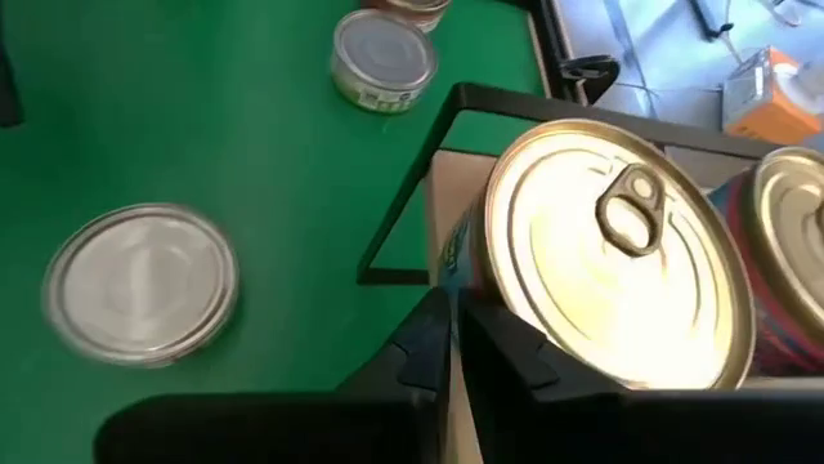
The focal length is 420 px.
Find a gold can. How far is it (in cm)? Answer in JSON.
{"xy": [605, 250], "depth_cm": 11.0}
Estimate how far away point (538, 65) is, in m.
0.45
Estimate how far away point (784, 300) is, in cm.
12.5
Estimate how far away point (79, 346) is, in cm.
19.8
